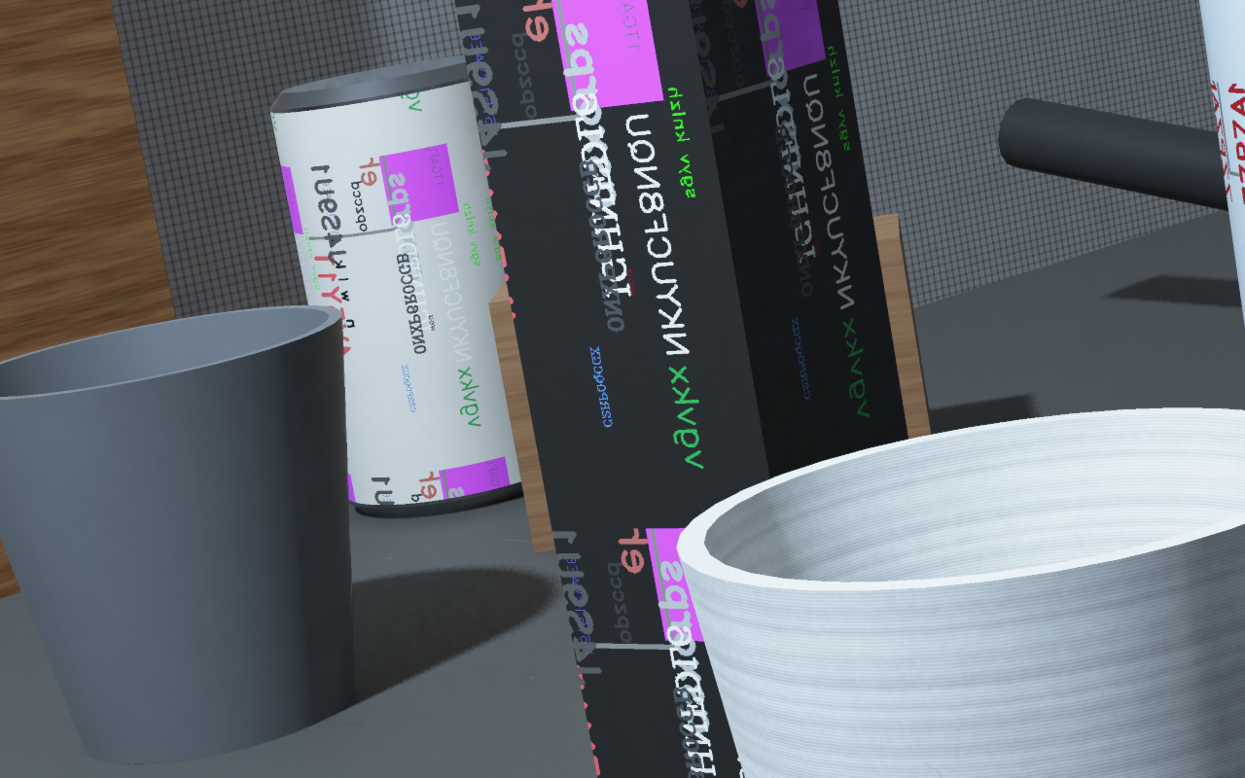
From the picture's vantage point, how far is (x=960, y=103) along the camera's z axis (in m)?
3.656

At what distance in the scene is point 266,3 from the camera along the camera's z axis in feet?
10.495

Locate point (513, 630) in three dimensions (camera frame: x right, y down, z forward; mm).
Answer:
(-25, 56, 681)

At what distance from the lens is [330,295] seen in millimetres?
817

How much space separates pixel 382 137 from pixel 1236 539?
1.753 ft

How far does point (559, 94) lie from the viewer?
44.0 cm

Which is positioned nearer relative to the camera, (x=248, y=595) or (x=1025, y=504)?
(x=1025, y=504)

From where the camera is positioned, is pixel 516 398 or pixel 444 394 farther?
pixel 444 394

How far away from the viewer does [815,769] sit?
29.9cm

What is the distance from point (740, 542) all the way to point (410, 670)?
1.111 ft

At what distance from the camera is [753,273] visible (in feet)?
1.423

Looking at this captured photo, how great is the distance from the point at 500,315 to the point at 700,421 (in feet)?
1.011

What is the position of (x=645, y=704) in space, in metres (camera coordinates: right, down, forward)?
(0.004, 0.049, 0.460)

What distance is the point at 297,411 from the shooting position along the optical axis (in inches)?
24.25

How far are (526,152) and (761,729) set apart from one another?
0.160 m

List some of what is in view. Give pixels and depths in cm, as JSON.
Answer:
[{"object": "cup", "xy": [185, 528], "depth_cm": 60.6}]

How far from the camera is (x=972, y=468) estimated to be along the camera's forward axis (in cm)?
35.0

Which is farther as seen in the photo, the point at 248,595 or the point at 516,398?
the point at 516,398
